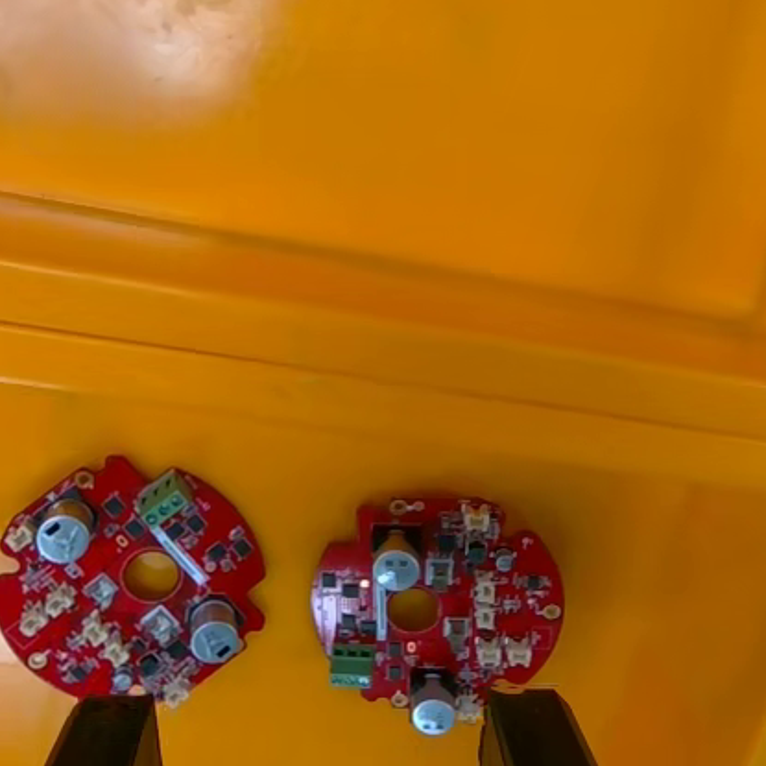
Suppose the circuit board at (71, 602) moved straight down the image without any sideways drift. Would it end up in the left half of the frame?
Yes.

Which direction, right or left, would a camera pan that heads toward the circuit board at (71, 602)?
Left.

